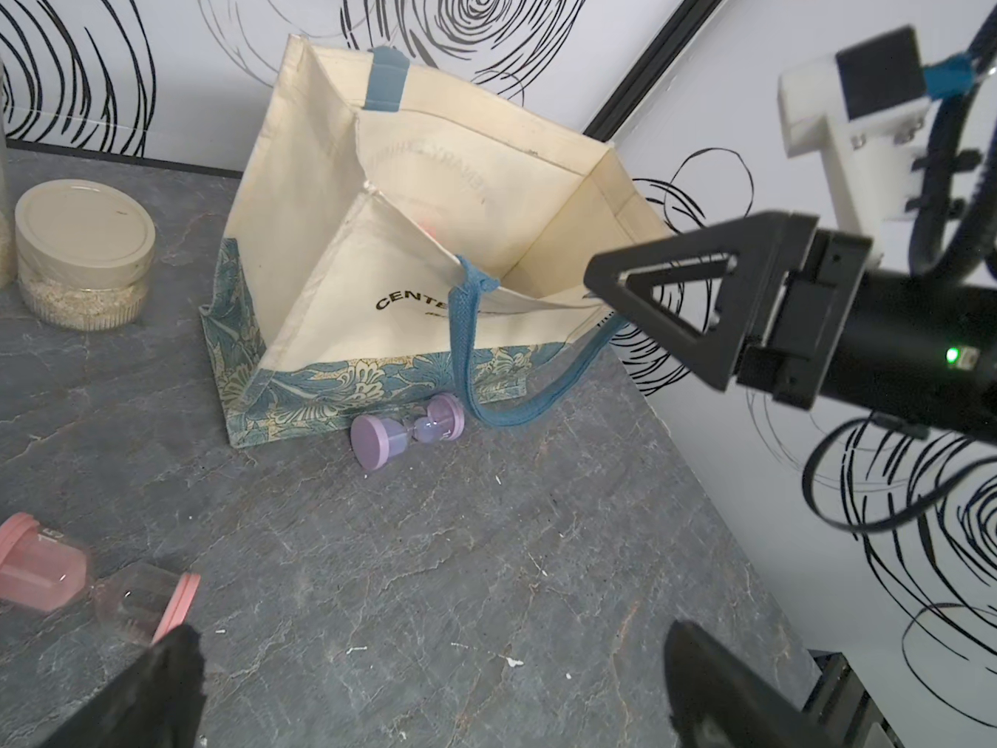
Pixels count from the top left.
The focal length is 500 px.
in gripper frame, up/down to the canvas bag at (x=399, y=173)? Measure in inches. A rough figure will do.

up: 1

gripper to the canvas bag: go left or go right?

left

Advance the TCP 9.5 inches along its approach direction: would it remain short of the canvas bag? (Y/N)

Y

